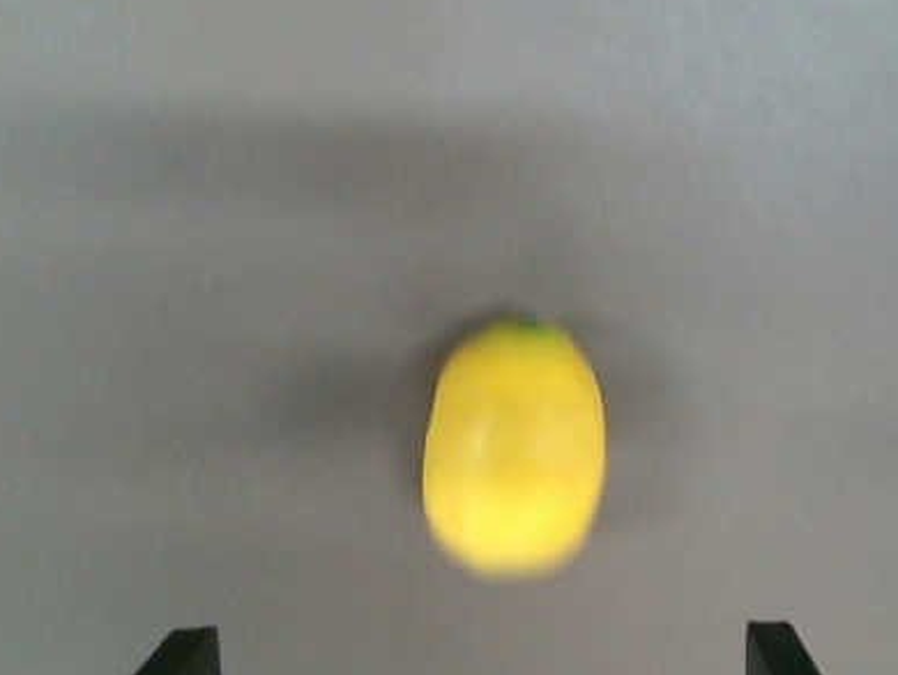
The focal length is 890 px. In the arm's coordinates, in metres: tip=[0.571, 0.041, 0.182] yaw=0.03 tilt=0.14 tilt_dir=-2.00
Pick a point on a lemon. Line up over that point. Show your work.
Lemon: at (516, 450)
Where the gripper would land: (526, 417)
Error right in the image ≈ -0.002 m
Error up in the image ≈ -0.010 m
Image right, in the arm's axes = (cos(yaw), sin(yaw)) = (cos(0.03), sin(0.03)) = (1.000, 0.030)
Image up, in the arm's axes = (-sin(yaw), cos(yaw)) = (-0.030, 1.000)
Move = error right × image right + error up × image up = -0.002 × (1.000, 0.030) + (-0.010) × (-0.030, 1.000) = (-0.002, -0.010) m
New position = tip + move = (0.571, 0.041) + (-0.002, -0.010) = (0.569, 0.031) m
Distance to move = √((-0.002)² + (-0.010)²) = 0.010 m
Lined up before moving (within 0.02 m)? 0.010 < 0.02, so yes
